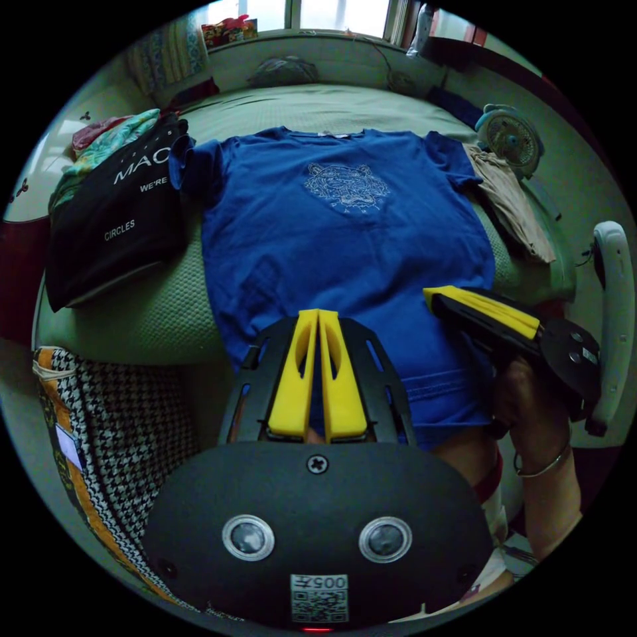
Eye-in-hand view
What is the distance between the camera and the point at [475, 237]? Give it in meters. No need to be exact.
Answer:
Maybe 0.28 m.
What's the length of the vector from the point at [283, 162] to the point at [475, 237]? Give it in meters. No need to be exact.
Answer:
Estimated: 0.42 m.
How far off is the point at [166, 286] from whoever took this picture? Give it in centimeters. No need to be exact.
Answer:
Maybe 25 cm.
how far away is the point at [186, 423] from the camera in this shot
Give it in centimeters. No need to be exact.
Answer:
Roughly 62 cm from the viewpoint.
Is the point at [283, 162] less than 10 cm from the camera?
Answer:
no
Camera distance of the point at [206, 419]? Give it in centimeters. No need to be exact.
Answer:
It's roughly 72 cm from the lens.
